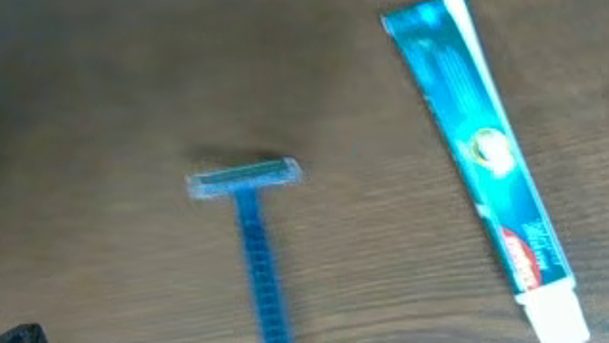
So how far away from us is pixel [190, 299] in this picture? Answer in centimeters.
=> 28.3cm
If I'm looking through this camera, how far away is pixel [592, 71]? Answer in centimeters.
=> 24.2cm
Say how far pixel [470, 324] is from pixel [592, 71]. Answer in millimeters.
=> 114mm
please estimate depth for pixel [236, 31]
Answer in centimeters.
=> 28.9cm
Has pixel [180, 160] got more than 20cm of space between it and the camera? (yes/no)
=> yes
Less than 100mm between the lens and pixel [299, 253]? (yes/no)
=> no
